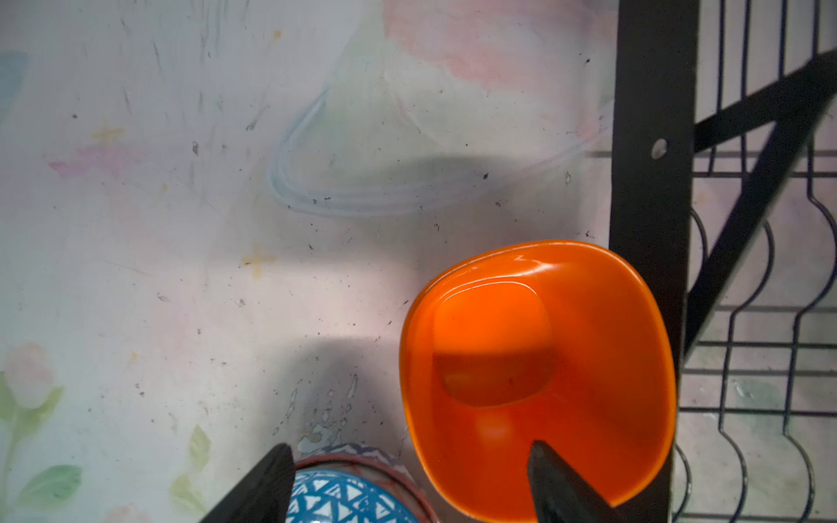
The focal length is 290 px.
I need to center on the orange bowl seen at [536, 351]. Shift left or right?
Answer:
right
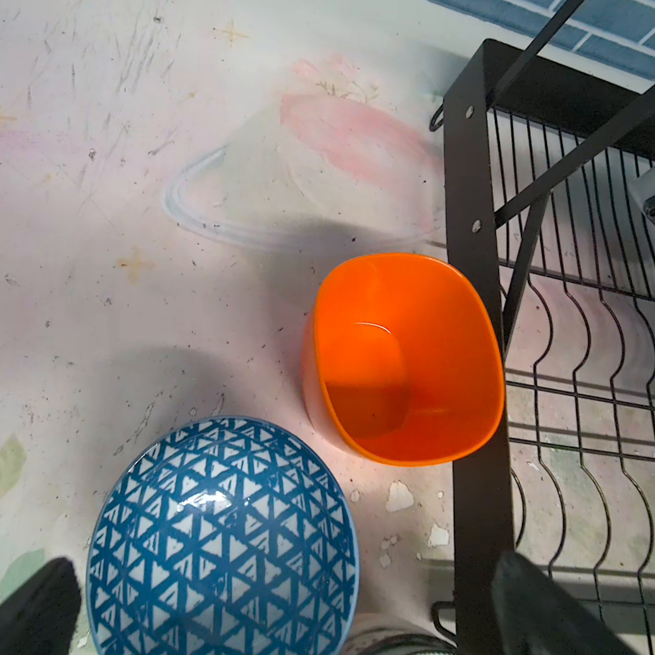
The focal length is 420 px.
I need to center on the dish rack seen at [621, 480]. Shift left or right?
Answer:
right
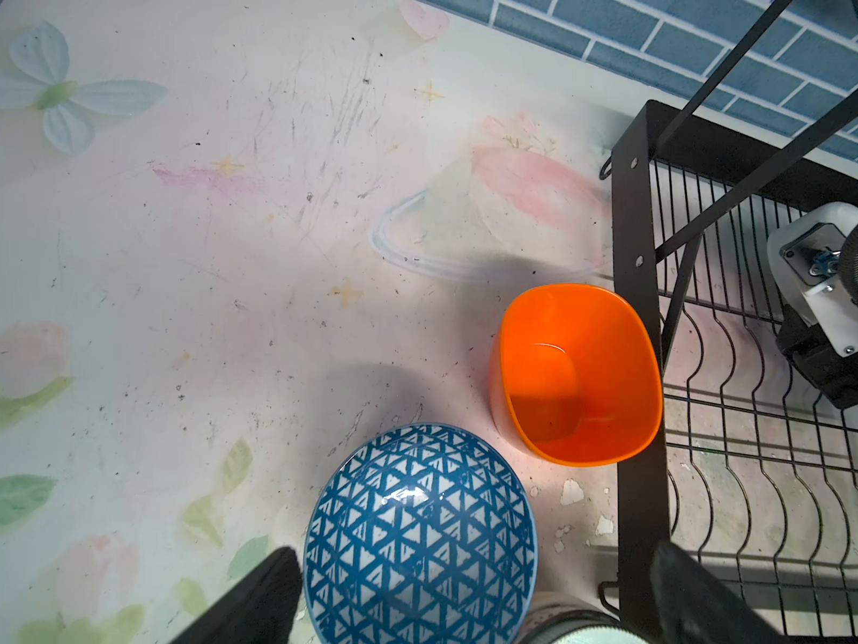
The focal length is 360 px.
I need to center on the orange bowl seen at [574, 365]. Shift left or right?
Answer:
right
